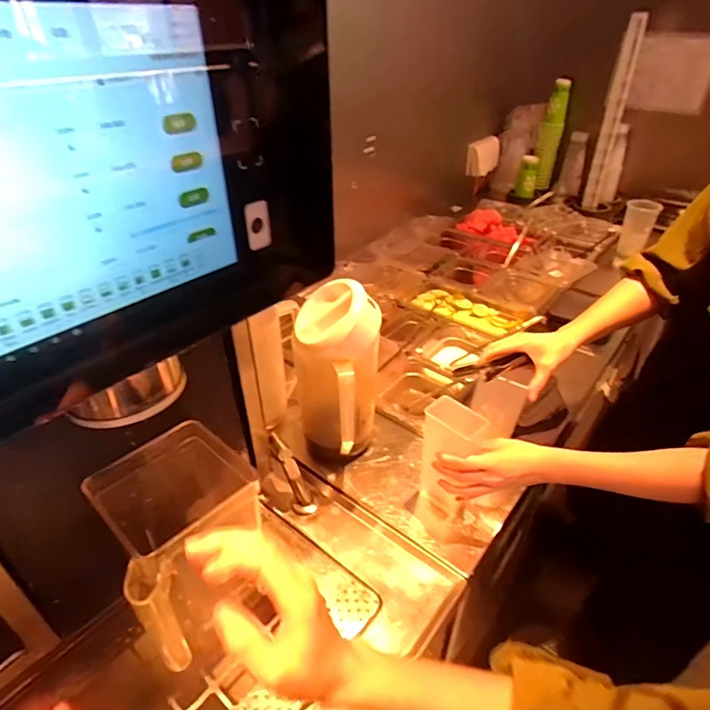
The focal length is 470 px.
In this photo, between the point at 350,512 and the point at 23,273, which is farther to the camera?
the point at 350,512

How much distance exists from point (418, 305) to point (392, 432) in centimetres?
45.1

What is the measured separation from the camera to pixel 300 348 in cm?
67.9

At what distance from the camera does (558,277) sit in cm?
123.3

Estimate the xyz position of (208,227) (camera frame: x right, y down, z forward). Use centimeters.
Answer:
(-10.2, -8.9, 32.5)

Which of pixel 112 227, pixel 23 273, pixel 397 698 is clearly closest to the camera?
pixel 23 273

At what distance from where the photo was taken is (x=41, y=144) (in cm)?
23.4

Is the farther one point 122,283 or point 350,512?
point 350,512

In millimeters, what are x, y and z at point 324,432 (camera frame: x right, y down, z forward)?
(-50, 128, 770)

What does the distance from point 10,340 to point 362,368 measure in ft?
1.645

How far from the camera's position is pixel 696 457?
0.529 m

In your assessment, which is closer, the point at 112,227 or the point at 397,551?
the point at 112,227

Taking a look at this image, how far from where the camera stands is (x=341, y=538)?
696 millimetres

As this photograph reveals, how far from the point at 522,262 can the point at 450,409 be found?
911 mm

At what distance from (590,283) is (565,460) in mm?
942

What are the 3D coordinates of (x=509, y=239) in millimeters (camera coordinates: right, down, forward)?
(505, -378, 1525)

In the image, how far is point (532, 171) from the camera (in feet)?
5.801

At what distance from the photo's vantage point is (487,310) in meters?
1.222

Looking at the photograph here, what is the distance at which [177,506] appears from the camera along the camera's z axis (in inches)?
23.91

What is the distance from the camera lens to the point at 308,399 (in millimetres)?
740

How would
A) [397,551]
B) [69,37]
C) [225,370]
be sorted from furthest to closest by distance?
[397,551]
[225,370]
[69,37]

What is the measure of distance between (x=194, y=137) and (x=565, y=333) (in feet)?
1.899

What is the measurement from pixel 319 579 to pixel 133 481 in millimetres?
280
